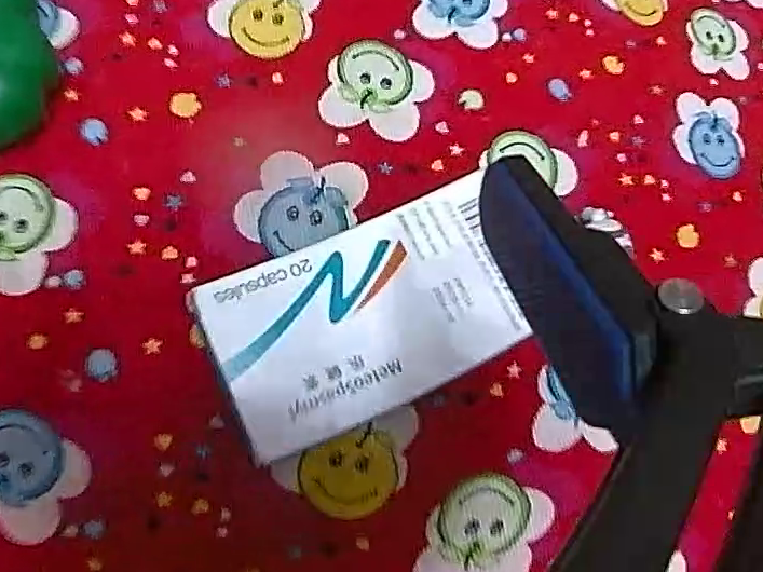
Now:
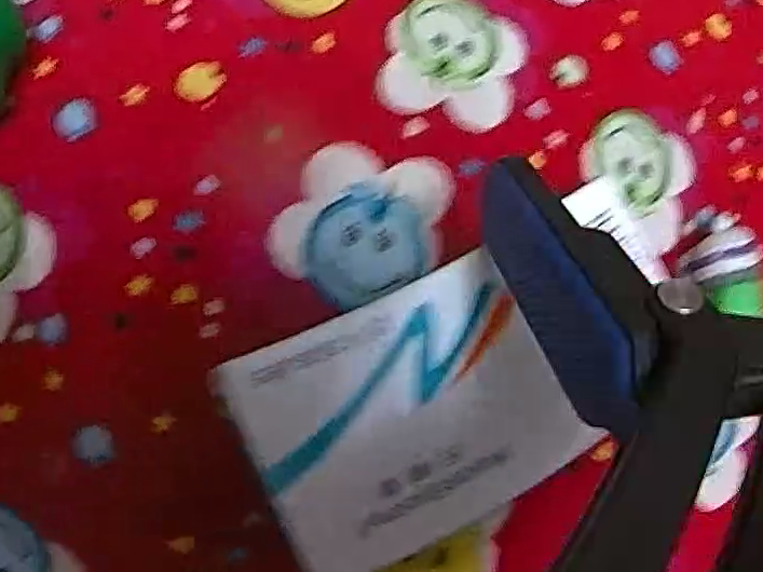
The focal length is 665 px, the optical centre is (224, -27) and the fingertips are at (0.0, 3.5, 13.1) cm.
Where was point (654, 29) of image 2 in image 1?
[552, 67]
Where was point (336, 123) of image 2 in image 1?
[284, 135]
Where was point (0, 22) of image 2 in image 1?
[41, 60]
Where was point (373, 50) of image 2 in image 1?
[315, 83]
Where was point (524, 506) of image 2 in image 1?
[427, 423]
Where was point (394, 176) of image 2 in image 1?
[326, 173]
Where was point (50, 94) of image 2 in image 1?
[75, 113]
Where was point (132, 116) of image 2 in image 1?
[135, 129]
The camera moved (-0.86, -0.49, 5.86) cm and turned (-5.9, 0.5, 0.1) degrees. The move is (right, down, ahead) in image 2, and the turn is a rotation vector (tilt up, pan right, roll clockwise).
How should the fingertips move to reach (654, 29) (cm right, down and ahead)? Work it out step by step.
Match in image 1: (552, 67)
Lens distortion: too large to triangulate
Estimated depth ≈ 16.3 cm
Right of the camera ≈ 12.5 cm
Down from the camera ≈ 1.6 cm
From the fingertips = (right, down, depth) - fingertips = (12.5, 1.6, 16.3) - (0.0, 3.5, 13.1) = (12.5, -1.9, 3.2) cm
Between the fingers? no
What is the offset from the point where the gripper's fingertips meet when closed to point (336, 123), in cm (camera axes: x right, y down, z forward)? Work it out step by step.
Match in image 1: (284, 135)
Lens distortion: small
Corrected for the turn = (284, 135) rotated by (5.9, -0.5, -0.1) degrees = (277, 64)
Parallax in x = 277 - 336 = -59 px
Pixels from centre = 277 - 224 = 53 px
Depth = (focal length · move right - pixels from centre · move ahead) / parallax = (665 · (-0.86) - 53 · 5.86) / (-59) = (-571.9 - 310.58) / (-59) = -882.48 / (-59) = 15.0 cm
Right of the camera = (x - centre x) · depth / focal length = (336 - 224) · 15.0 / 665 = 2.5 cm
Down from the camera = (y - centre y) · depth / focal length = (123 - (-27)) · 15.0 / 665 = 3.4 cm
From the fingertips = (right, down, depth) - fingertips = (2.5, 3.4, 15.0) - (0.0, 3.5, 13.1) = (2.5, -0.1, 1.9) cm
Between the fingers? no
